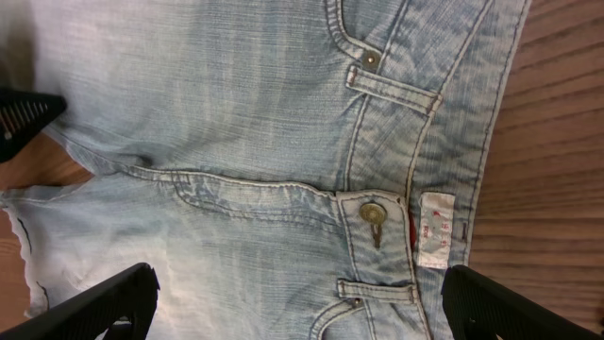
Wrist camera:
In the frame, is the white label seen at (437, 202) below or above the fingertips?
above
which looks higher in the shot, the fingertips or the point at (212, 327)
the fingertips
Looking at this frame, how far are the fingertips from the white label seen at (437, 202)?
about 5.1 inches
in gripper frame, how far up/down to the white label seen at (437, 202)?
down: 1.0 inches
